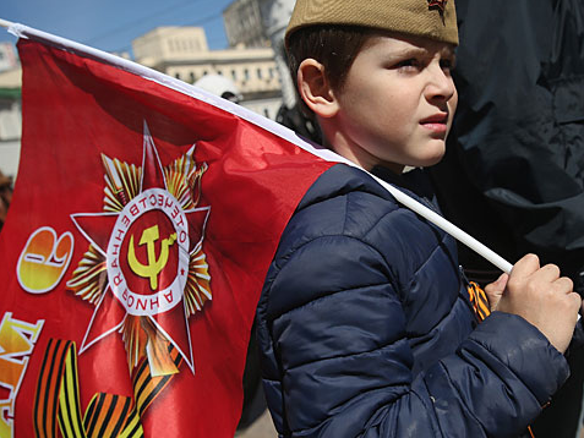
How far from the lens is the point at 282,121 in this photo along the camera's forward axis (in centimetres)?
453

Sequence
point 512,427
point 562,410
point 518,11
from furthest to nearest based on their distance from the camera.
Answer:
point 562,410 → point 518,11 → point 512,427

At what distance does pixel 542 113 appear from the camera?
1609 millimetres

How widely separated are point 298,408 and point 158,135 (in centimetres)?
78

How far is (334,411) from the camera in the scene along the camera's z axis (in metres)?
1.07

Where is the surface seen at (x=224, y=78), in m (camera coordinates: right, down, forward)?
(-0.41, -0.85, 3.88)

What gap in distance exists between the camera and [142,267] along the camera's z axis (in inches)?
60.5

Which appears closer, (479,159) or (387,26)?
(387,26)

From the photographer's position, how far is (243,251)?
4.23 feet

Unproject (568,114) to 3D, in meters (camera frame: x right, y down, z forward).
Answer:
(0.74, -0.28, 1.68)

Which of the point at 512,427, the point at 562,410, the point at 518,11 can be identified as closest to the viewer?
the point at 512,427

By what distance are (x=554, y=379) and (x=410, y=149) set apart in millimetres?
535

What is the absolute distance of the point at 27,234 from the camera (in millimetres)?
1802

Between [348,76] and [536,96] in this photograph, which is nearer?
[348,76]

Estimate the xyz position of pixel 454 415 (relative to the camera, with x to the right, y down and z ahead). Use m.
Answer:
(0.28, 0.34, 1.08)

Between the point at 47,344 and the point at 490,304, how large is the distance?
3.74ft

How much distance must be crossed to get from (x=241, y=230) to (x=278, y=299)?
0.21 meters

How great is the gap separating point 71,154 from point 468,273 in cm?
116

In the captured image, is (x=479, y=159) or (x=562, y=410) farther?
(x=562, y=410)

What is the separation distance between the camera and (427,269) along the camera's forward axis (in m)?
1.20

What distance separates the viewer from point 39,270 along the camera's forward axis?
174 cm

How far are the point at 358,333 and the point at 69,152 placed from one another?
1.07 m

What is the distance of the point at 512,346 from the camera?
1.12 m
